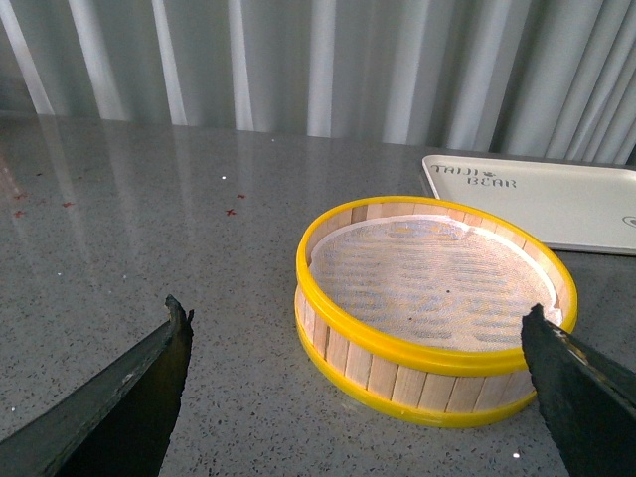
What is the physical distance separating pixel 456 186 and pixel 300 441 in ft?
1.596

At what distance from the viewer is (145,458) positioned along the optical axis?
7.9 centimetres

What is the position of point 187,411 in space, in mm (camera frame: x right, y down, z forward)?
(-88, 114, 268)

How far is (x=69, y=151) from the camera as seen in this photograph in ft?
2.184

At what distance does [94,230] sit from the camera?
1.497 feet

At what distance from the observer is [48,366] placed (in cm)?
29.4

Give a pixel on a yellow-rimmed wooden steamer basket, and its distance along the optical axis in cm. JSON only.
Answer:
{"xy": [433, 303], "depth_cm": 33.5}

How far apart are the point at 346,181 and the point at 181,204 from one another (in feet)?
0.799

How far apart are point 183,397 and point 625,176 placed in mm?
771

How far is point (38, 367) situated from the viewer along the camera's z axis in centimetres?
29.4

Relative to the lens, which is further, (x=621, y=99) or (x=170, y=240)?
(x=621, y=99)

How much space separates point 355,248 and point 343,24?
1.515 ft

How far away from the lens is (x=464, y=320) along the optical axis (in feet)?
1.045

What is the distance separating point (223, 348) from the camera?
0.317m

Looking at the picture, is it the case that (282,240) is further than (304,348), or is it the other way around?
(282,240)

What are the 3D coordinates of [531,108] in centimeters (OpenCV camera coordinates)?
(38.7, -24.6, 71.1)

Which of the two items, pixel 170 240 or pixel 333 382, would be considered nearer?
pixel 333 382

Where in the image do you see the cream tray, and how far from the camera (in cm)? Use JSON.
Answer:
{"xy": [556, 198], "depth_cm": 59.5}

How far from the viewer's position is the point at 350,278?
35.6 centimetres
